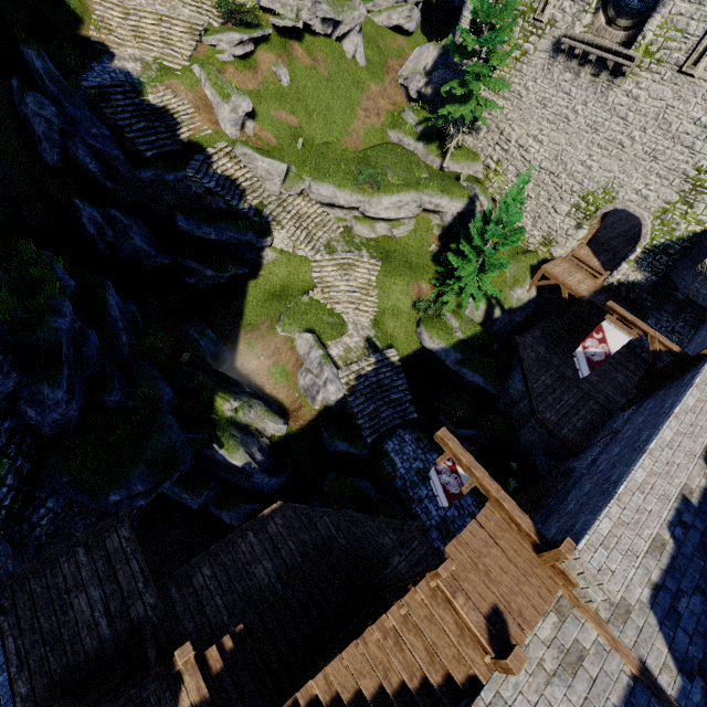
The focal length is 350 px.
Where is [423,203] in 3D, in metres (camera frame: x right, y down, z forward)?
(4.47, -9.54, 22.53)

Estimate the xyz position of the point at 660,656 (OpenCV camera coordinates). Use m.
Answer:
(6.00, 5.93, 6.92)

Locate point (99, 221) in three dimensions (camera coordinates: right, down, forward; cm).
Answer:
(-1238, -645, 1727)

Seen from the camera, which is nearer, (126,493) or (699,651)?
(699,651)

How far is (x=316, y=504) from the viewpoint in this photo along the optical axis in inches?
645

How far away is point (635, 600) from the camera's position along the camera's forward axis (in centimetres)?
749

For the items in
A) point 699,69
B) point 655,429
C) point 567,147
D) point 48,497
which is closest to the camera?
point 655,429

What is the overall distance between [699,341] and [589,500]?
1130cm

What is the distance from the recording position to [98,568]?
916 cm

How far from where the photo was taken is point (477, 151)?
82.1ft

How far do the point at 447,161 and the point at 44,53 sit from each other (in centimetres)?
2171

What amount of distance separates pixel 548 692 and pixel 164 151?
24.2m

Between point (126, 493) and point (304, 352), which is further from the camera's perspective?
point (304, 352)

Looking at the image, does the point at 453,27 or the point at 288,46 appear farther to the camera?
the point at 453,27

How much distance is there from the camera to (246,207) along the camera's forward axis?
19.6 meters

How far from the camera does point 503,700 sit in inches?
241

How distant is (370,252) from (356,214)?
2.90 m

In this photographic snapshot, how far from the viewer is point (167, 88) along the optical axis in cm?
1909

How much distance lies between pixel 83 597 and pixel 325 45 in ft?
104

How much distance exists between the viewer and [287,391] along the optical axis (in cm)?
1952

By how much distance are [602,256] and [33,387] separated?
99.1 feet

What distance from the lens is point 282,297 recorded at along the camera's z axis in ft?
68.5

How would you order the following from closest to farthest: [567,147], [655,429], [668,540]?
[668,540], [655,429], [567,147]
